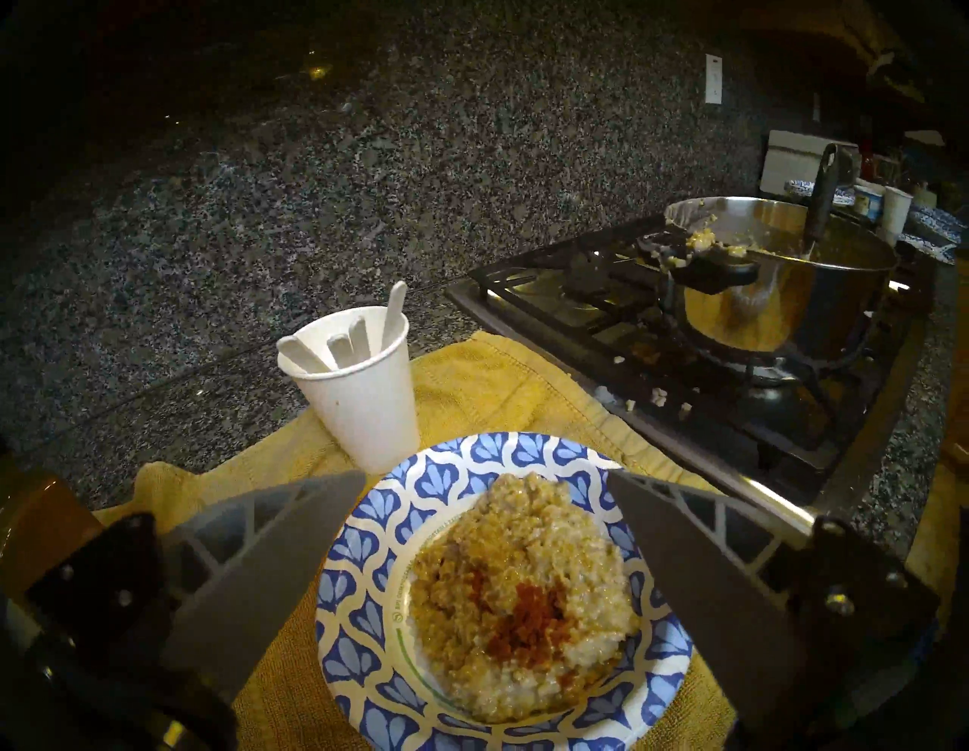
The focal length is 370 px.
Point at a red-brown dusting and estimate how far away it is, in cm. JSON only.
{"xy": [529, 613], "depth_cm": 16.3}
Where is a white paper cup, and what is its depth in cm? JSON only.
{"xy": [362, 400], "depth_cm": 22.9}
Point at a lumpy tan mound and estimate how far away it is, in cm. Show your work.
Position in the image: (529, 576)
Edge pixels: (433, 674), (605, 537)
Size in pixels = √((605 - 433)² + (674 - 537)²) = 220 px
True size ≈ 11.2 cm
Distance from the camera = focal length · true size / size in pixels = 370 · 11.2 / 220 = 18.8 cm
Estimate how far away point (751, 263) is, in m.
0.193
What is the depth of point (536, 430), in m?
0.293
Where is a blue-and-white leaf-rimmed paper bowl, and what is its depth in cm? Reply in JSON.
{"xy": [368, 530], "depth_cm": 19.9}
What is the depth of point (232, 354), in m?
0.477
